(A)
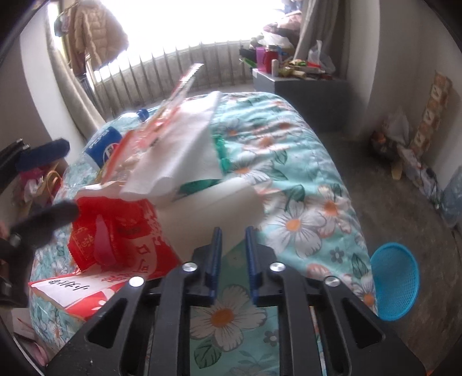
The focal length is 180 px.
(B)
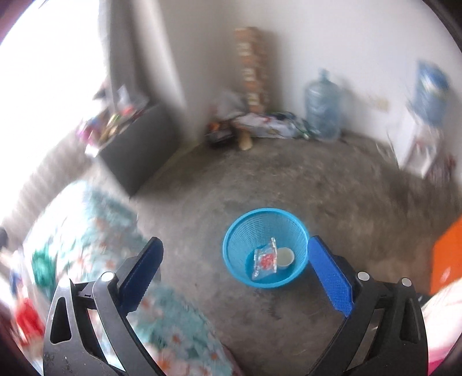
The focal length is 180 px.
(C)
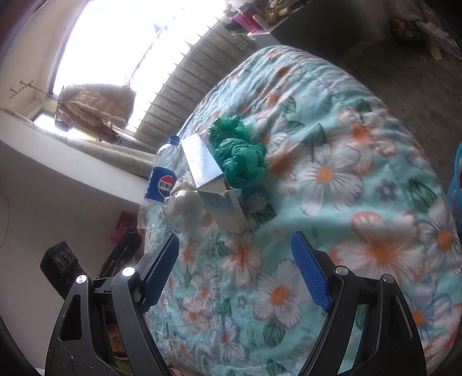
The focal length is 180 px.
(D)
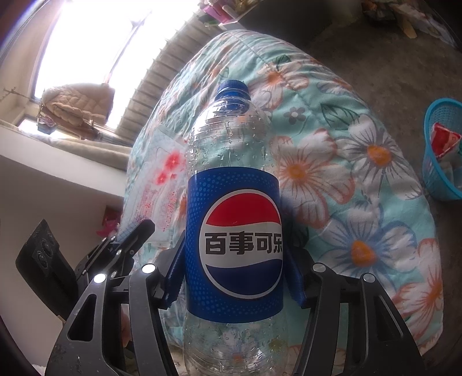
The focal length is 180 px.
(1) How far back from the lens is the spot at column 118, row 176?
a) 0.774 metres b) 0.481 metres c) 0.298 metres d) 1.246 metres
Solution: d
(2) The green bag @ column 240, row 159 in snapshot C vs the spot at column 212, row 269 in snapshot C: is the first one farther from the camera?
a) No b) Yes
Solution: a
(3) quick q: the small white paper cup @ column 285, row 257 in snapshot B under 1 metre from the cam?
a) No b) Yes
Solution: b
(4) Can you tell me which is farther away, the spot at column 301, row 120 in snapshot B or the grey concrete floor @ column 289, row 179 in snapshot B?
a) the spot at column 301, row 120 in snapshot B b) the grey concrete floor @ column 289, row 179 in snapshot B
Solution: a
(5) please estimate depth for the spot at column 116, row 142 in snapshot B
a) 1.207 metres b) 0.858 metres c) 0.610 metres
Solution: b
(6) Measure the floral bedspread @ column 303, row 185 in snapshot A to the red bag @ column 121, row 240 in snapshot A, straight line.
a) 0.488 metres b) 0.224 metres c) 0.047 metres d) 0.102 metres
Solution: b
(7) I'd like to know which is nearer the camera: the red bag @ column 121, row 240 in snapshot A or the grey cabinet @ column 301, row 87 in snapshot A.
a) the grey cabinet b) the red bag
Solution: b
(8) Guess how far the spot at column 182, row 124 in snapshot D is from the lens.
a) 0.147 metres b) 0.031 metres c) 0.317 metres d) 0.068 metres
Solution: c
